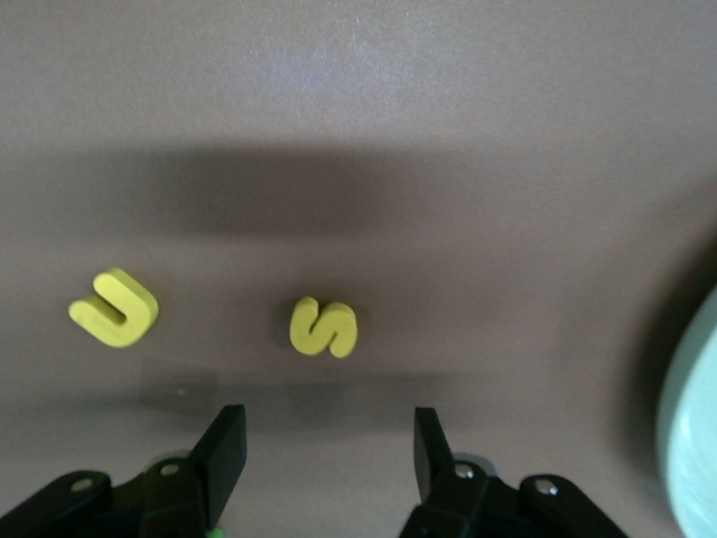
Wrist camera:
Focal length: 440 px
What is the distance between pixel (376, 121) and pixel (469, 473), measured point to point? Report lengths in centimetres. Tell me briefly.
The vector from pixel (376, 121) to pixel (469, 473) has a length of 11.0 centimetres.
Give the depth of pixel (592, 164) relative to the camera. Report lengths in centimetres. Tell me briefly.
The camera is separated from pixel (592, 164) by 15.3 centimetres.
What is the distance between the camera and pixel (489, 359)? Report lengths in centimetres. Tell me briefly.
The estimated depth of pixel (489, 359) from the camera is 17.4 centimetres.
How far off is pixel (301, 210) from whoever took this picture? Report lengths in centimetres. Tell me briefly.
In this image, the depth of pixel (301, 210) is roughly 15.2 centimetres.
